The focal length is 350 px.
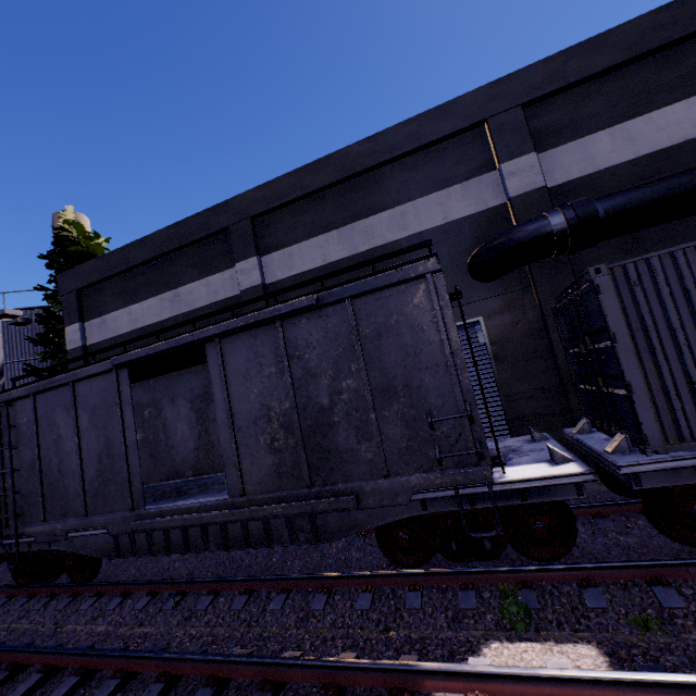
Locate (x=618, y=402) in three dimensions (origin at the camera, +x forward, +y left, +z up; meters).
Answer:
(5.25, -4.07, -0.83)

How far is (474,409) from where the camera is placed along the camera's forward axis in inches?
198

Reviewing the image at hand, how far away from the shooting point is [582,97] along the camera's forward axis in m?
9.41

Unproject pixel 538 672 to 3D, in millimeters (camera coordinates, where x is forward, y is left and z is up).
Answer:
(3162, -1734, -2950)

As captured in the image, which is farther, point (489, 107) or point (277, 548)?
point (489, 107)

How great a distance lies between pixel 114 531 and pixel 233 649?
385 cm

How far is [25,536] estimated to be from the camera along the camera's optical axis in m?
8.00

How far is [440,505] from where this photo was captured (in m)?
5.26

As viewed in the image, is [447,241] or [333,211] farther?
[333,211]

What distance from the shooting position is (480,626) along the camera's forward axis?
4430mm

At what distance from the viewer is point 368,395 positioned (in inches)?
217

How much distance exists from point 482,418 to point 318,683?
7.71 m

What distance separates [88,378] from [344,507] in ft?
20.7

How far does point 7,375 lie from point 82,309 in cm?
938

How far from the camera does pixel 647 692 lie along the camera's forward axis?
2.90m

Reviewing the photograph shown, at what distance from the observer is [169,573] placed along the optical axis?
25.9ft

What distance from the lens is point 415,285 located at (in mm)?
5422

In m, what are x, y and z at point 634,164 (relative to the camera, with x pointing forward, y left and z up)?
(8.93, -7.35, 4.70)

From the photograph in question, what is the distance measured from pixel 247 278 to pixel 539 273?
919 centimetres

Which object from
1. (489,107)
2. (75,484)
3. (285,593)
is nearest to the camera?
(285,593)

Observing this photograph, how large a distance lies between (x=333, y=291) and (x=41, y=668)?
7.05 meters

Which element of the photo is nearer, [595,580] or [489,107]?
[595,580]

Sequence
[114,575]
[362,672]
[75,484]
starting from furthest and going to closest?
[114,575] > [75,484] > [362,672]
